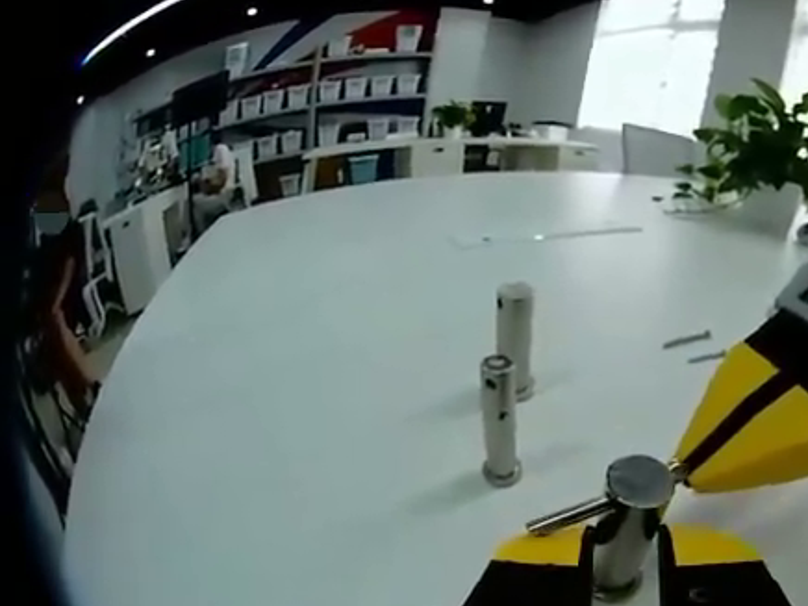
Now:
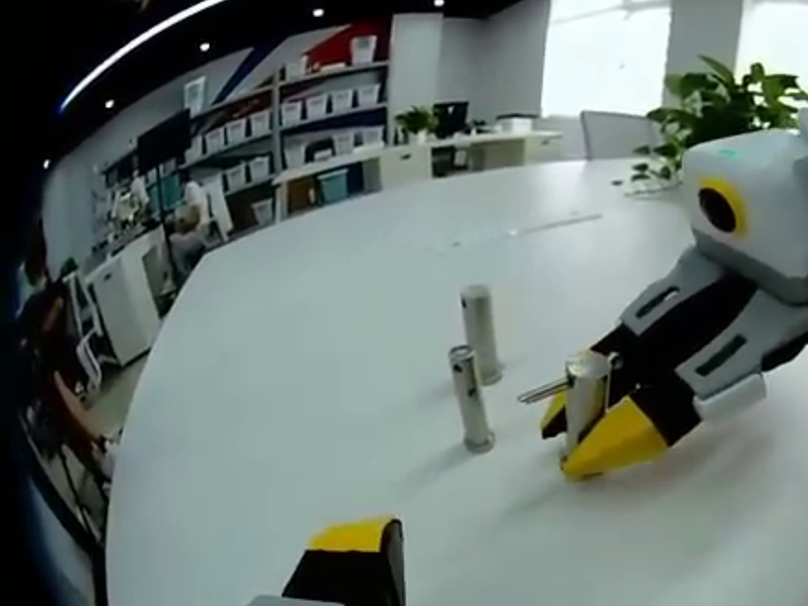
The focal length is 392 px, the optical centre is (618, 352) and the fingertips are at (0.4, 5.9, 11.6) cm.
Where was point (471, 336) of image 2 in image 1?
[503, 341]
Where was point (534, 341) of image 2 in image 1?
[565, 359]
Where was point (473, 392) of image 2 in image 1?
[505, 413]
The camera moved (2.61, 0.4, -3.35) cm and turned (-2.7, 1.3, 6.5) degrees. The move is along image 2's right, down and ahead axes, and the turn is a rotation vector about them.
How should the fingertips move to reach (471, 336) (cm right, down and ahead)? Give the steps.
Same point in image 1: (503, 341)
Lens distortion: too large to triangulate
Estimated depth ≈ 23.7 cm
Right of the camera ≈ -9.4 cm
Down from the camera ≈ -1.1 cm
Offset = (right, down, depth) - fingertips = (-9.4, -1.1, 23.7) - (0.4, 5.9, 11.6) = (-9.8, -7.0, 12.1) cm
Is that point where the fingertips would close? no
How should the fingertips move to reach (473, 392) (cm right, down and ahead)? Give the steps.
Same point in image 1: (505, 413)
Lens distortion: too large to triangulate
Estimated depth ≈ 18.6 cm
Right of the camera ≈ -7.3 cm
Down from the camera ≈ 2.0 cm
Offset = (right, down, depth) - fingertips = (-7.3, 2.0, 18.6) - (0.4, 5.9, 11.6) = (-7.7, -3.9, 7.0) cm
Is that point where the fingertips would close? no
